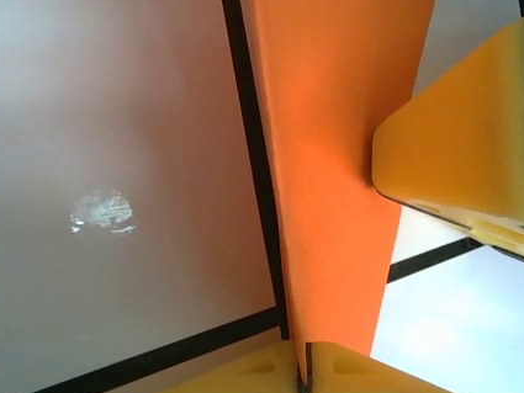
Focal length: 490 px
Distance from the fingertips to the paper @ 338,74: 6.1 centimetres.
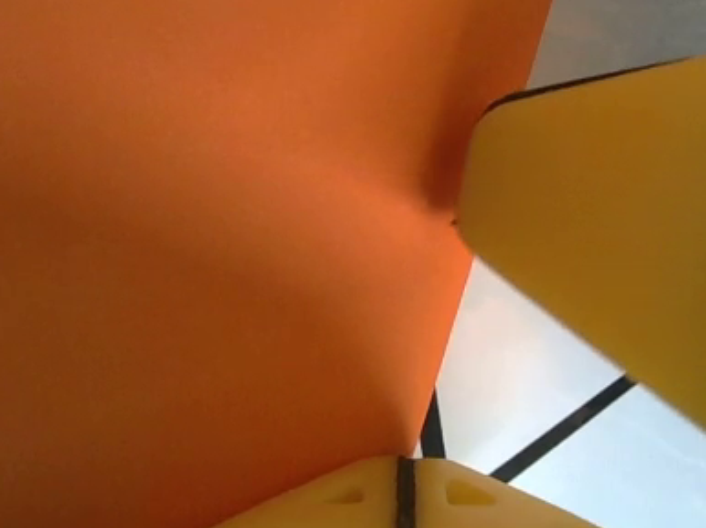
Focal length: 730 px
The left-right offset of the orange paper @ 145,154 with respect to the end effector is 2.5 centimetres left.
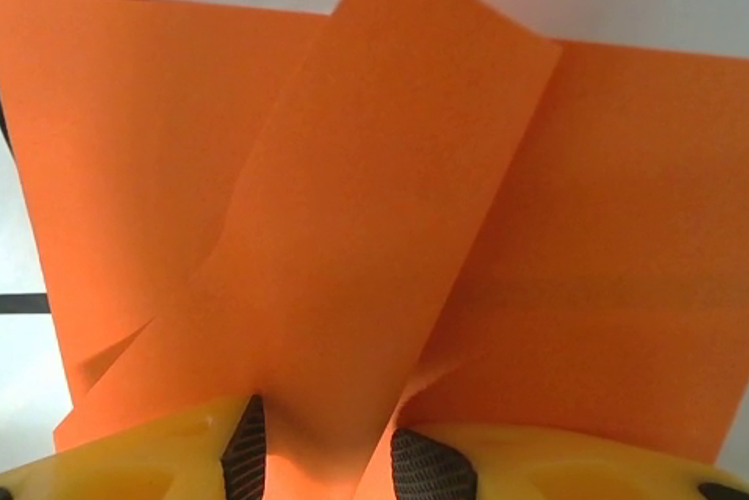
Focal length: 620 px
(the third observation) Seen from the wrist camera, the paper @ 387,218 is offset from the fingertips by 0.4 centimetres right.
